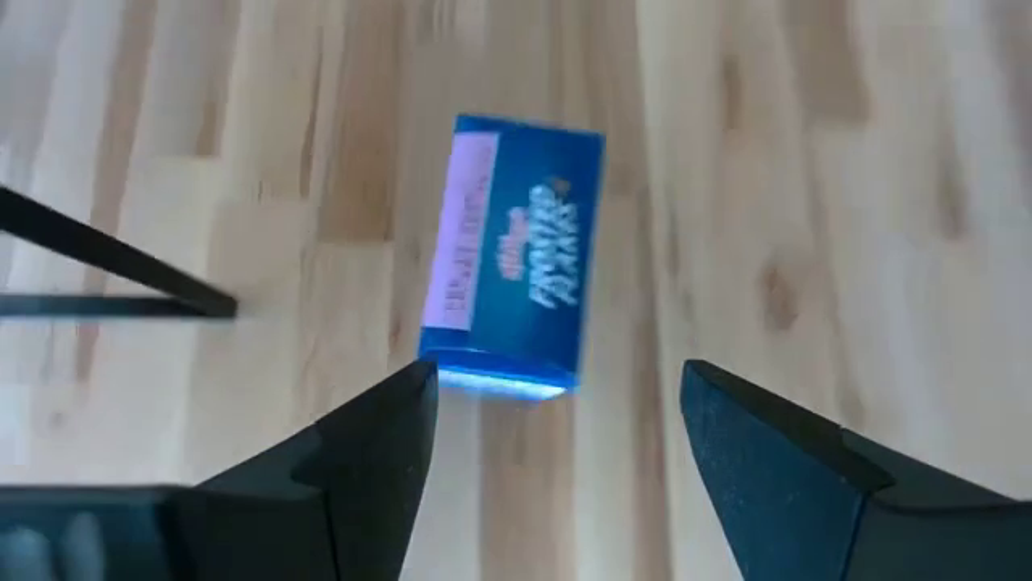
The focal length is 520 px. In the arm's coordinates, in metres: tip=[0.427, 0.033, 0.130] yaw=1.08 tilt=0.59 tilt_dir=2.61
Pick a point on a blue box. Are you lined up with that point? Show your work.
Blue box: at (507, 296)
Spot straight below the gripper: (556, 393)
Error right in the image ≈ -0.013 m
Error up in the image ≈ 0.024 m
Image right, in the arm's axes = (cos(yaw), sin(yaw)) = (cos(1.08), sin(1.08)) = (0.471, 0.882)
Image up, in the arm's axes = (-sin(yaw), cos(yaw)) = (-0.882, 0.471)
Move = error right * image right + error up * image up = -0.013 * (0.471, 0.882) + 0.024 * (-0.882, 0.471) = (-0.027, 0.000) m
Target = tip + move = (0.427, 0.033) + (-0.027, 0.000) = (0.400, 0.033) m
Distance to move = sqrt((-0.027)^2 + 0.000^2) = 0.027 m
Lined up (within 0.02 m)? 0.027 >= 0.02, so no
